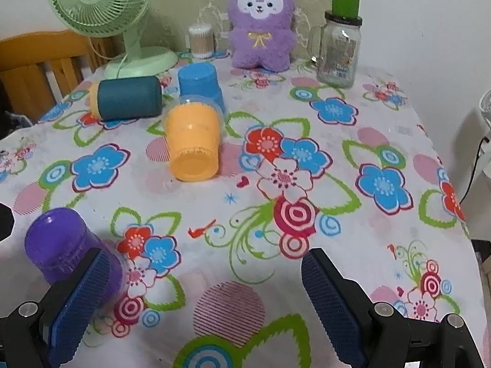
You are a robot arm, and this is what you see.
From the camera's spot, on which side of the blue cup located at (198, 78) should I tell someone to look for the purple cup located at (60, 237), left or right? Left.
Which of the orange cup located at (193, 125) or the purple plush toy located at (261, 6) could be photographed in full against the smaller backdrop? The orange cup.
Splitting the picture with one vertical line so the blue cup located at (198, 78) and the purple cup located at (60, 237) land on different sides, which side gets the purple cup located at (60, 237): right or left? Left.
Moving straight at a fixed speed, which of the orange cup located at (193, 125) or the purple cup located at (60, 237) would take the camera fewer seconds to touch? The purple cup.
